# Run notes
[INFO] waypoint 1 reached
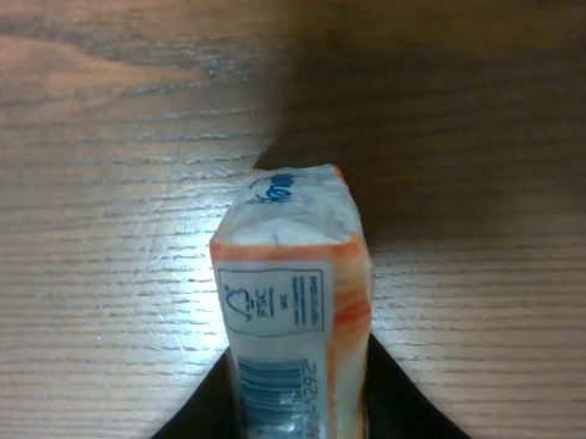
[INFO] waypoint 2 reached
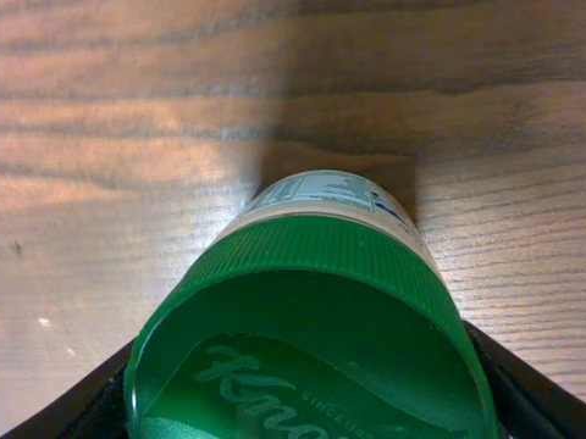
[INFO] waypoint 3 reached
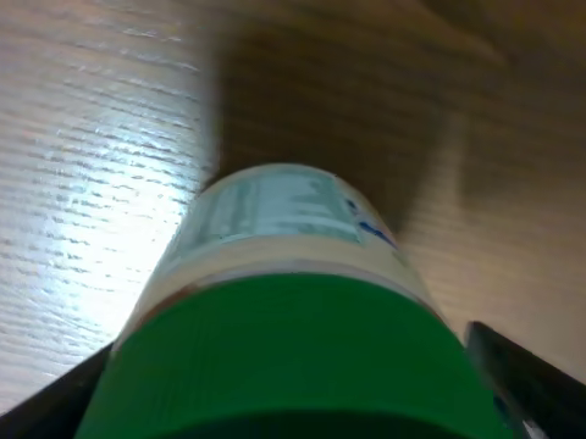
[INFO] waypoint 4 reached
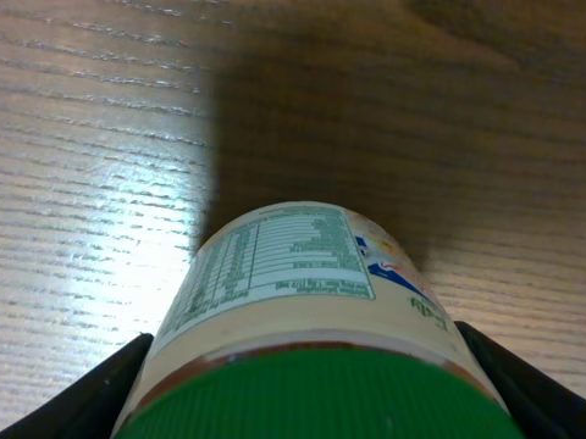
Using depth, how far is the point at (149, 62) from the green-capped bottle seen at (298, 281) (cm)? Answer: 6.5
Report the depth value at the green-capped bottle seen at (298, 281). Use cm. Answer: 7.3
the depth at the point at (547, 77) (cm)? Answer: 9.7
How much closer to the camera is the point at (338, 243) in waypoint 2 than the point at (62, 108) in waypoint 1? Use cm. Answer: 4.0
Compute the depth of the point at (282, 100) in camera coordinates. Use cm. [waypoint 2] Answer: 13.5
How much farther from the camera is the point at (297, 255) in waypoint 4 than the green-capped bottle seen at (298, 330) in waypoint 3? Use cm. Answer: 2.8
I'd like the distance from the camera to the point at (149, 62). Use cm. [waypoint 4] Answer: 9.5
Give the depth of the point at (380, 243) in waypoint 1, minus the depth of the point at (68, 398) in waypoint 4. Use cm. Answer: 4.8
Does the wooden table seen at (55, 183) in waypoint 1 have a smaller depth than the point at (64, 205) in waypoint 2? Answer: yes
